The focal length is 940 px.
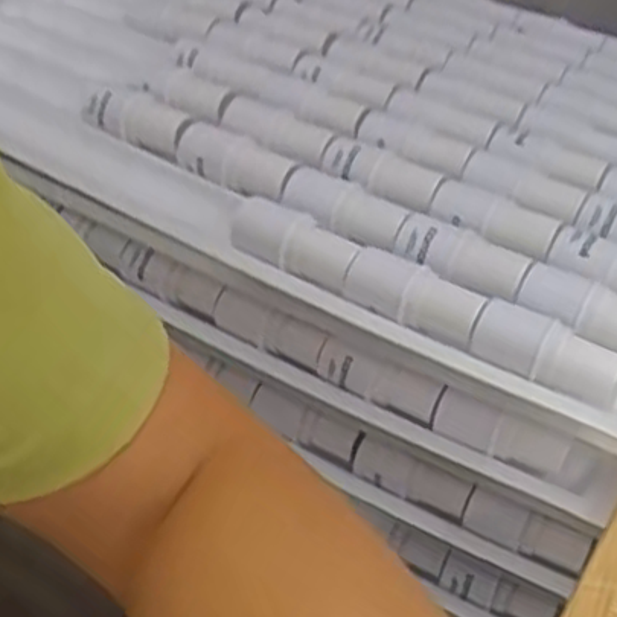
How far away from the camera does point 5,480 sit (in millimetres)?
257

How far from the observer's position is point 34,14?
0.583 m

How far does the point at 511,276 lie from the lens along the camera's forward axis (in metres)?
0.381

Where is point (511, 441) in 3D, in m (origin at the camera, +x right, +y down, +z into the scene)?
(0.084, 0.055, 0.384)

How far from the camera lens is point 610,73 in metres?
0.522

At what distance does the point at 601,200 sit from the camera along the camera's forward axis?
417 millimetres

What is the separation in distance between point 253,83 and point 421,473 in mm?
218

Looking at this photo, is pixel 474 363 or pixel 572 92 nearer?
pixel 474 363

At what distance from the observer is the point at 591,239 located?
0.397m

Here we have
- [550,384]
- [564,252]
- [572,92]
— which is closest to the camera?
[550,384]

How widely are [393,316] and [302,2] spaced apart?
0.895 feet

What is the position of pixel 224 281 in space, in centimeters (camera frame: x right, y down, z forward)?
(-3.8, -1.2, 43.2)

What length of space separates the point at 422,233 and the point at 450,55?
0.175 m

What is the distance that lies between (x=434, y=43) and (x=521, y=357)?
255 mm

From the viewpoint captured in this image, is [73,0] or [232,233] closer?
[232,233]

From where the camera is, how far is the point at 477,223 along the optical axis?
15.99 inches

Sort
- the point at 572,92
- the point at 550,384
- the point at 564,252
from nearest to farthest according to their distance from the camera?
the point at 550,384 → the point at 564,252 → the point at 572,92

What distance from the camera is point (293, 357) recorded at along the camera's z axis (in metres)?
0.430

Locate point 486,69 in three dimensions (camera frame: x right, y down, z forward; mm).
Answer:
(98, -131, 521)

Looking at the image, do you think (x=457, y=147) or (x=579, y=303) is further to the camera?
(x=457, y=147)

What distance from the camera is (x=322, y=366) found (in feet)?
1.379

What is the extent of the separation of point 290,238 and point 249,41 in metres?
0.177
